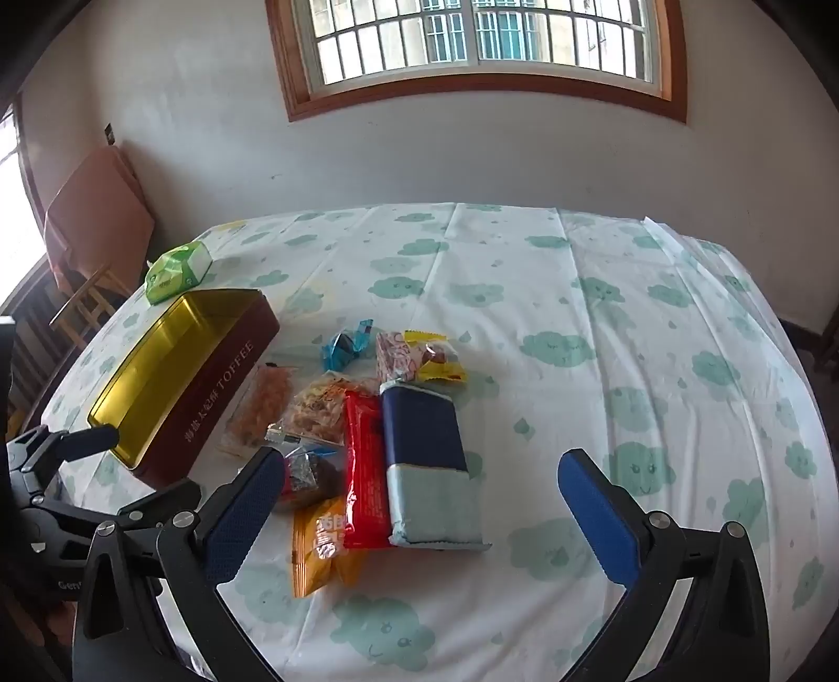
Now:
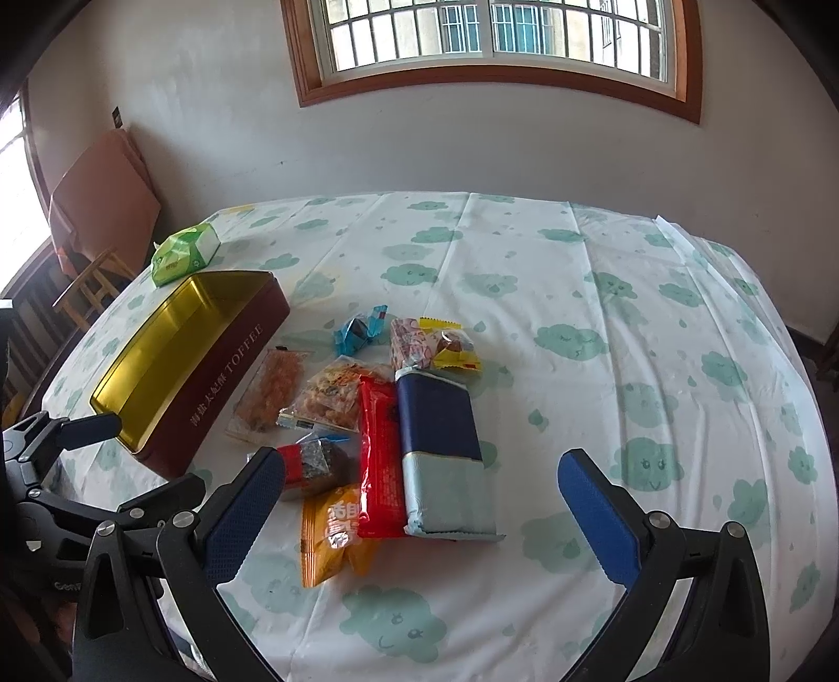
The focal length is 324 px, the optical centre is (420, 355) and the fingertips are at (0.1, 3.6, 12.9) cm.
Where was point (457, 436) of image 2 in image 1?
[441, 447]
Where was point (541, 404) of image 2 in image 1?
[528, 412]
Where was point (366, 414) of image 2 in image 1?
[351, 428]
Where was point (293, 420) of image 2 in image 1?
[281, 435]
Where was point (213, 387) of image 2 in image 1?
[206, 403]
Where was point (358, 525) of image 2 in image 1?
[344, 536]
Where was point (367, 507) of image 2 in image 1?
[353, 518]
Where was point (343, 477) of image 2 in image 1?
[330, 489]
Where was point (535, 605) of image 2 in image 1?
[524, 613]
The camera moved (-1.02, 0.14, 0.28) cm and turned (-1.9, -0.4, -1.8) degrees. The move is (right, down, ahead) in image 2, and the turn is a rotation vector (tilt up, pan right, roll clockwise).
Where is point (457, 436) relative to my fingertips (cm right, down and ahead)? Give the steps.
In image 1: (441, 447)
Lens distortion: small
Corrected for the turn = (441, 447) rotated by (1.9, 0.4, 1.8) degrees = (440, 436)
Disparity in x = 440 − 457 = -17 px
Pixels from centre = 440 − 420 = 20 px
Depth = (focal length × move right − pixels from centre × move ahead) ÷ disparity = (324 × (-1.02) − 20 × 0.28) ÷ (-17) = (-330.48 − 5.6) ÷ (-17) = -336.08 ÷ (-17) = 19.8 cm
Right of the camera ≈ 2.3 cm
Down from the camera ≈ 5.1 cm
From the fingertips = (right, down, depth) − fingertips = (2.3, 5.1, 19.8) − (0.1, 3.6, 12.9) = (2.2, 1.5, 6.9) cm
Between the fingers? no
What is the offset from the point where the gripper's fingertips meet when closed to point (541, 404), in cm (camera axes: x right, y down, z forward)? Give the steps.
In image 1: (528, 412)
Lens distortion: too large to triangulate
Depth by eye ≈ 23.3 cm
Right of the camera ≈ 9.2 cm
Down from the camera ≈ 3.7 cm
From the fingertips = (right, down, depth) − fingertips = (9.2, 3.7, 23.3) − (0.1, 3.6, 12.9) = (9.1, 0.1, 10.4) cm
Between the fingers? no
